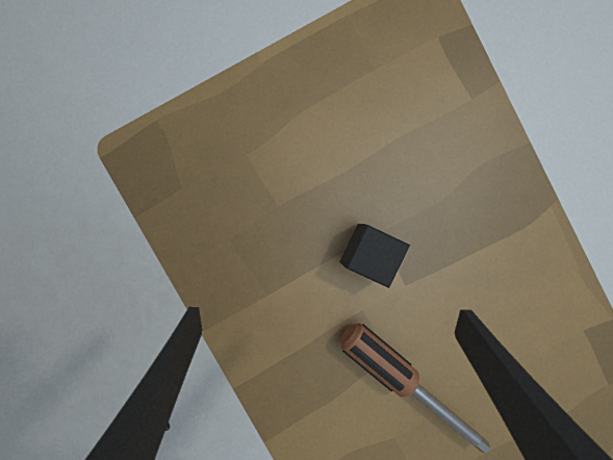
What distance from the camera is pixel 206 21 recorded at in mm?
242

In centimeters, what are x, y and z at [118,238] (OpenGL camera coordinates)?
(-14.3, -0.7, -24.5)

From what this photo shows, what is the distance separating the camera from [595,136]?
257 millimetres

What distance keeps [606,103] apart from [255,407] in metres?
0.36

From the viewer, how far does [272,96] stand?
0.806ft

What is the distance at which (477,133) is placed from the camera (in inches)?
9.96

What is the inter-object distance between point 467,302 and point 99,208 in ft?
0.96

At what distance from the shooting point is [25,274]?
0.24 metres

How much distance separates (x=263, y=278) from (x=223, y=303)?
37 millimetres

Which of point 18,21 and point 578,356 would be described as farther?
point 578,356

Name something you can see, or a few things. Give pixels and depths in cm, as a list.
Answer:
- block (374, 254): 22.0 cm
- screwdriver (401, 377): 23.3 cm

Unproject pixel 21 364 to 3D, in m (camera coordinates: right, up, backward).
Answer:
(-0.220, -0.104, -0.245)

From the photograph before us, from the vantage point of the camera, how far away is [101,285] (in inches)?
9.67

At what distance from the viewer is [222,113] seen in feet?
0.80

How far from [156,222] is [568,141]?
0.32m

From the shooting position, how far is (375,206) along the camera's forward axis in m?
0.25
